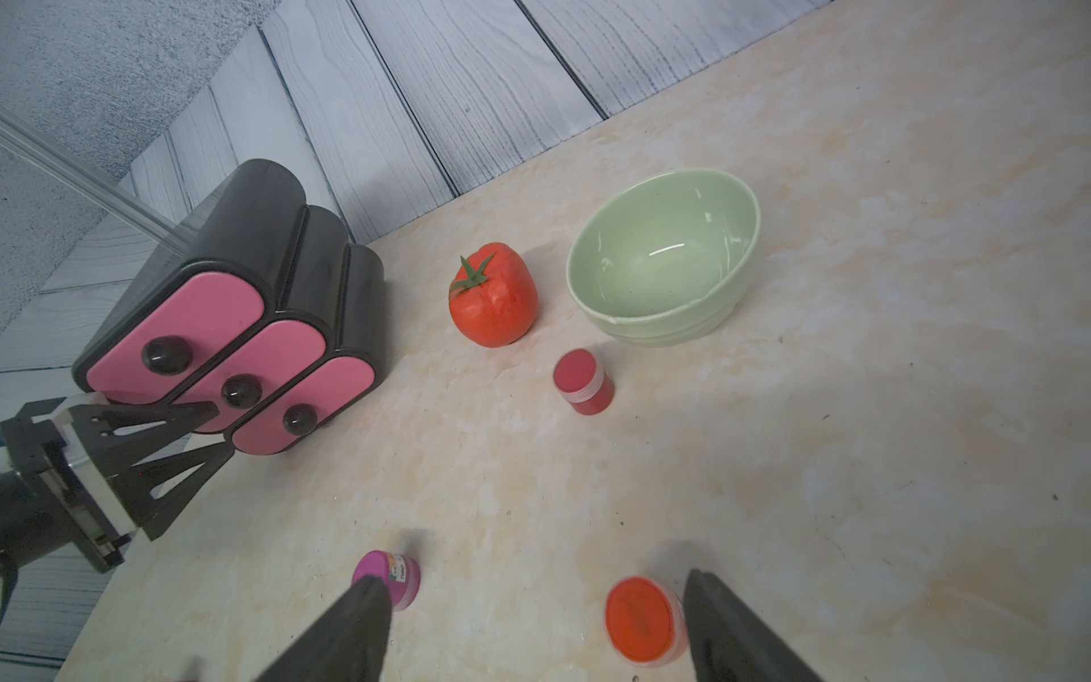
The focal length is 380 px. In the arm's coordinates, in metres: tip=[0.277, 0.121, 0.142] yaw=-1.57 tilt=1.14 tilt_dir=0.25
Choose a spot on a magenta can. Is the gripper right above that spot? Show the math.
Magenta can: at (392, 566)
Where the gripper would land: (652, 611)
Offset right in the picture ~ -0.171 m
Offset up in the picture ~ 0.029 m
Picture right, in the arm's axes = (cos(yaw), sin(yaw)) = (cos(-1.57), sin(-1.57)) = (0.001, -1.000)
Picture up, in the arm's axes = (-sin(yaw), cos(yaw)) = (1.000, 0.001)
Move = offset right * picture right + offset up * picture up = -0.171 * (0.001, -1.000) + 0.029 * (1.000, 0.001) = (0.029, 0.171) m
Target = tip + move = (0.277, 0.121) + (0.029, 0.171) = (0.306, 0.292) m
Length of the move = sqrt(0.029**2 + 0.171**2) = 0.173 m
Lined up (within 0.02 m)? 0.173 >= 0.02, so no
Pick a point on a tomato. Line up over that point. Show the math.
Tomato: at (490, 294)
Where the gripper would land: (652, 611)
Offset right in the picture ~ -0.085 m
Offset up in the picture ~ 0.194 m
Picture right, in the arm's axes = (cos(yaw), sin(yaw)) = (cos(-1.57), sin(-1.57)) = (0.001, -1.000)
Picture up, in the arm's axes = (-sin(yaw), cos(yaw)) = (1.000, 0.001)
Move = offset right * picture right + offset up * picture up = -0.085 * (0.001, -1.000) + 0.194 * (1.000, 0.001) = (0.194, 0.085) m
Target = tip + move = (0.277, 0.121) + (0.194, 0.085) = (0.471, 0.206) m
Length of the move = sqrt(0.194**2 + 0.085**2) = 0.212 m
Lined up before the move (within 0.02 m)? 0.212 >= 0.02, so no
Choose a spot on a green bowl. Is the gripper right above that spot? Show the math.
Green bowl: at (661, 257)
Where the gripper would land: (652, 611)
Offset right in the picture ~ 0.038 m
Offset up in the picture ~ 0.203 m
Picture right, in the arm's axes = (cos(yaw), sin(yaw)) = (cos(-1.57), sin(-1.57)) = (0.001, -1.000)
Picture up, in the arm's axes = (-sin(yaw), cos(yaw)) = (1.000, 0.001)
Move = offset right * picture right + offset up * picture up = 0.038 * (0.001, -1.000) + 0.203 * (1.000, 0.001) = (0.203, -0.038) m
Target = tip + move = (0.277, 0.121) + (0.203, -0.038) = (0.480, 0.083) m
Length of the move = sqrt(0.203**2 + (-0.038)**2) = 0.207 m
Lined up (within 0.02 m)? 0.207 >= 0.02, so no
